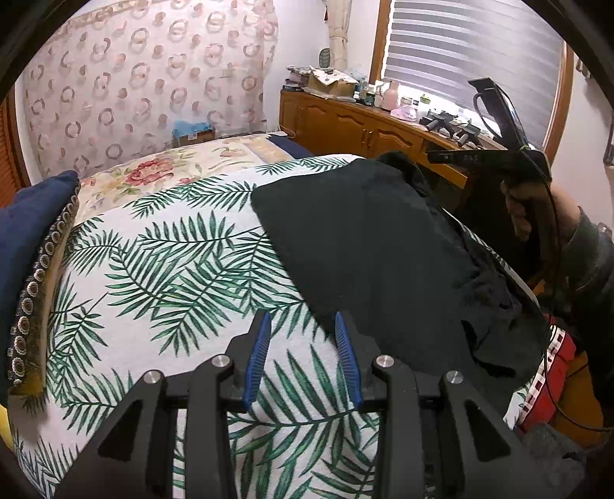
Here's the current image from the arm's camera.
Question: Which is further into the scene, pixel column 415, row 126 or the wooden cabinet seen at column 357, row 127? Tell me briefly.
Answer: The wooden cabinet seen at column 357, row 127 is further away.

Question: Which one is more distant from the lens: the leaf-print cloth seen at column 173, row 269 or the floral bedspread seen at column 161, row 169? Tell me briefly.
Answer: My answer is the floral bedspread.

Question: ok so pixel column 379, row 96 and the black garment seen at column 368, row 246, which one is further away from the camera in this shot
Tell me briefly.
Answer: Pixel column 379, row 96 is farther.

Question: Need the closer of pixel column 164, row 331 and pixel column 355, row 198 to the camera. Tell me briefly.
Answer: It looks like pixel column 164, row 331 is nearer.

